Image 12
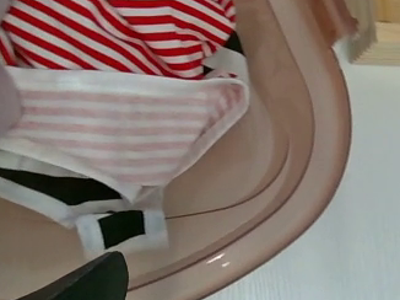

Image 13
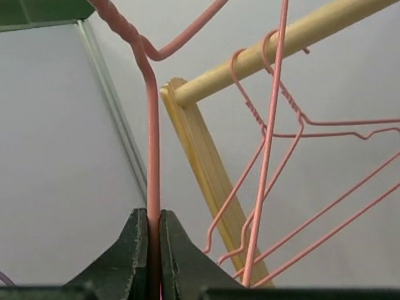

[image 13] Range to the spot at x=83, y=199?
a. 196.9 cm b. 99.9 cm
b
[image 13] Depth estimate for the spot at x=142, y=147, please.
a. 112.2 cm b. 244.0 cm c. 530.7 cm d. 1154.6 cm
a
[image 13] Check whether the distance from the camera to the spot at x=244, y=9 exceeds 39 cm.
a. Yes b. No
a
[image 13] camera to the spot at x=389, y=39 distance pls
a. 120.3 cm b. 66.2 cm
b
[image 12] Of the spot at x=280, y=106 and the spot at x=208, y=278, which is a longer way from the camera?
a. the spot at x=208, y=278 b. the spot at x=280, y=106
b
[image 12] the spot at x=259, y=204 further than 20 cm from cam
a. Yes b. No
a
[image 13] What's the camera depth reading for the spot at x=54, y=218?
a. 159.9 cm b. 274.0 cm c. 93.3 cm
c
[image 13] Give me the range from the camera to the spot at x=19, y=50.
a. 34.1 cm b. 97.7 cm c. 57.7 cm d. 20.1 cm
b
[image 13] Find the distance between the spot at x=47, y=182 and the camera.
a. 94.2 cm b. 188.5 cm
a
